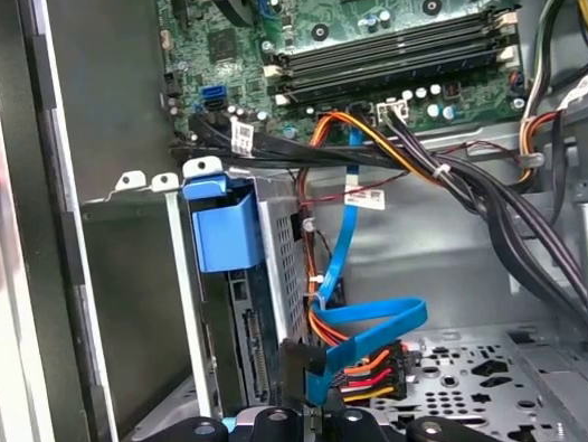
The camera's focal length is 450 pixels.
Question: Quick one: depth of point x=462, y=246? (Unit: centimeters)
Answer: about 31.7 centimeters

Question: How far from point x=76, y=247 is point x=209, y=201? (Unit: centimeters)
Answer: about 6.0 centimeters

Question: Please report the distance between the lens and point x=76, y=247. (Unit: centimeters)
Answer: about 18.6 centimeters

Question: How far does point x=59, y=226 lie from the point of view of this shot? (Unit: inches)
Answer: about 7.3 inches

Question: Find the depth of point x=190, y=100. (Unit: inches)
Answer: about 13.0 inches

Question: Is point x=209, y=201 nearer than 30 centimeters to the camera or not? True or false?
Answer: true

